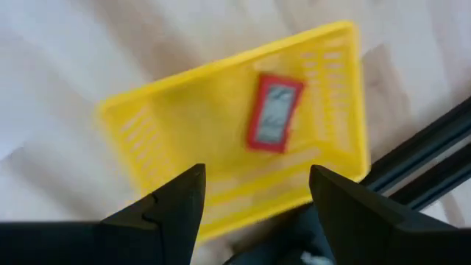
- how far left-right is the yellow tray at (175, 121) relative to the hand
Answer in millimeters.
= left: 59
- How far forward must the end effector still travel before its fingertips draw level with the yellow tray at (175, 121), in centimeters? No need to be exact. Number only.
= 9
